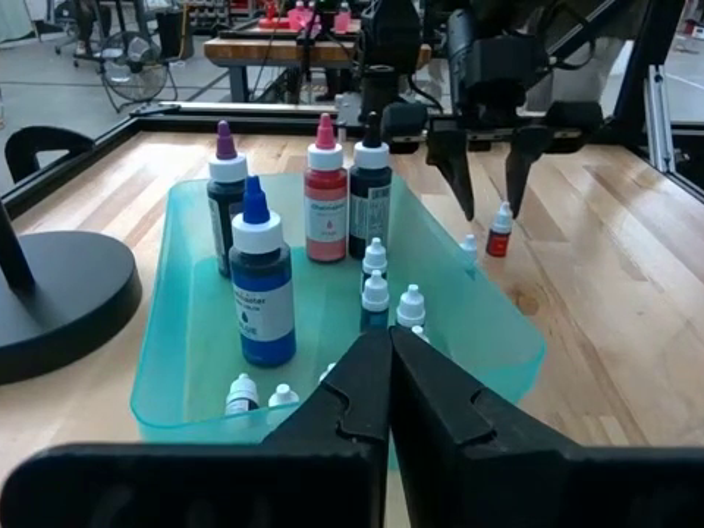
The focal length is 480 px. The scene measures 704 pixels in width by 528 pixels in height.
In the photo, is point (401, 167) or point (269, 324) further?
point (401, 167)

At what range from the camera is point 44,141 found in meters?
0.568

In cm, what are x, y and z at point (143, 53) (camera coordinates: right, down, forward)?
(-166.1, -167.2, 376.0)

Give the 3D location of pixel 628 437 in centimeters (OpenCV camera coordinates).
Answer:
(15.1, 9.5, 25.7)

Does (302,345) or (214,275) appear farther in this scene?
(214,275)

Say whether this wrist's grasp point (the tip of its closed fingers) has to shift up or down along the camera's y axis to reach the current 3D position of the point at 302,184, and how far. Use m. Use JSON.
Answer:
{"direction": "up", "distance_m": 0.088}

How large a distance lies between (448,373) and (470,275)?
200mm

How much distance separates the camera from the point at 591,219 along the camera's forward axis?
0.489 m

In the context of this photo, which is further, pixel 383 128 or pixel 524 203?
pixel 524 203

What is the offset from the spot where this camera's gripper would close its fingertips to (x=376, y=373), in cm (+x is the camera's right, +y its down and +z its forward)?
(-0.6, -0.2, -3.0)

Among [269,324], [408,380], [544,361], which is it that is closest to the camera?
[408,380]

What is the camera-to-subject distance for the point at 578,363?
306 mm

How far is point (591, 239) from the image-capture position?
1.480ft

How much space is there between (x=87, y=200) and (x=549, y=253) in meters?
0.471

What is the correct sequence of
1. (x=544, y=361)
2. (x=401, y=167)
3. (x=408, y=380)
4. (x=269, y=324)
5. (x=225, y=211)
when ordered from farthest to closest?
1. (x=401, y=167)
2. (x=225, y=211)
3. (x=544, y=361)
4. (x=269, y=324)
5. (x=408, y=380)

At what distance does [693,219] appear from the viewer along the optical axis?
1.620 feet

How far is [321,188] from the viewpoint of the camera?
0.368m

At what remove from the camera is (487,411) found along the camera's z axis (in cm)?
6.7

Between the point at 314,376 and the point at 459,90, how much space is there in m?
0.279

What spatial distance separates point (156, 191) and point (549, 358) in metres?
0.434

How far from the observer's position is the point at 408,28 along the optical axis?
0.624m

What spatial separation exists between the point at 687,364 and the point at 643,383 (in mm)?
42

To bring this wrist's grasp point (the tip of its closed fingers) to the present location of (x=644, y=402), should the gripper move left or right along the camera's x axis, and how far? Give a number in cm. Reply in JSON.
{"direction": "right", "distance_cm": 16.3}

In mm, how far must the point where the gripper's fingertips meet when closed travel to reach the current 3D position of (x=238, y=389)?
172

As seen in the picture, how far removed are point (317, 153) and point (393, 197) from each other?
7.6 centimetres

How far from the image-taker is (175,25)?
4.049m

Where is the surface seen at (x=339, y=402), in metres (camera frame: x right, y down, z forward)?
(-0.002, 0.020, 0.069)
